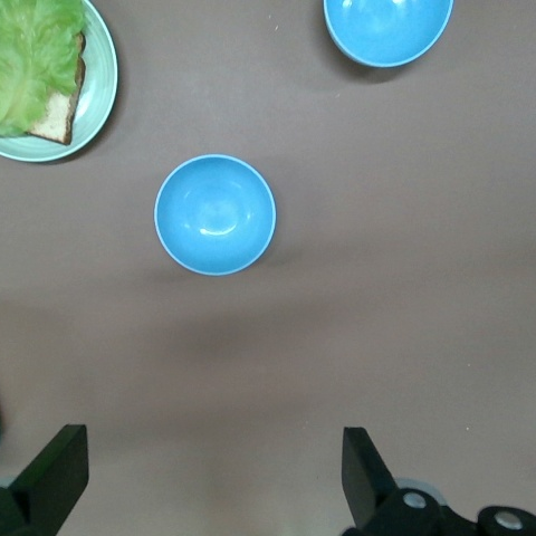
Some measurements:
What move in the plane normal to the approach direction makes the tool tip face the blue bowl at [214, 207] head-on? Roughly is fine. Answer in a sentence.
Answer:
Centering the claw on the blue bowl at [214, 207] means moving it 1 inch to the left and 4 inches up.
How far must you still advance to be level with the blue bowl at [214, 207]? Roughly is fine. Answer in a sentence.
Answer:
To be level with the blue bowl at [214, 207], the gripper must still advance 14 inches.
